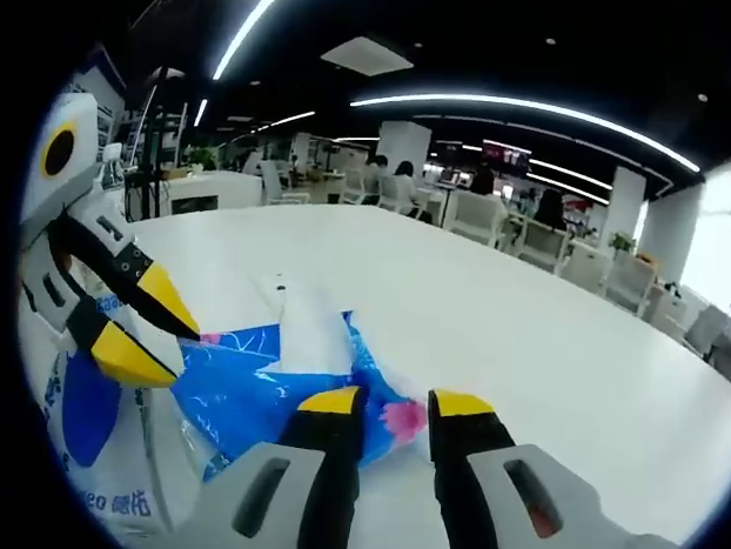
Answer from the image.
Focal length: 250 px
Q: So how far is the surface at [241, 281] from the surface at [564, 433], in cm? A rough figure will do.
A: The actual distance between the surface at [241, 281] and the surface at [564, 433] is close to 36 cm.
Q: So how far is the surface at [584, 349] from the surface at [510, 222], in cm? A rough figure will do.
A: The actual distance between the surface at [584, 349] and the surface at [510, 222] is close to 274 cm.
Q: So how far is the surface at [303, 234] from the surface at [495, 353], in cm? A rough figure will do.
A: The actual distance between the surface at [303, 234] and the surface at [495, 353] is close to 40 cm.
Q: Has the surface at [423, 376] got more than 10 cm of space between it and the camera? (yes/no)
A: Yes.
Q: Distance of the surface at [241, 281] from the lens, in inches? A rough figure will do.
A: From the viewpoint of this photo, the surface at [241, 281] is 11 in away.
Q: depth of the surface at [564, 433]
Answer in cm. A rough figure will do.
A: The surface at [564, 433] has a depth from the camera of 12 cm.
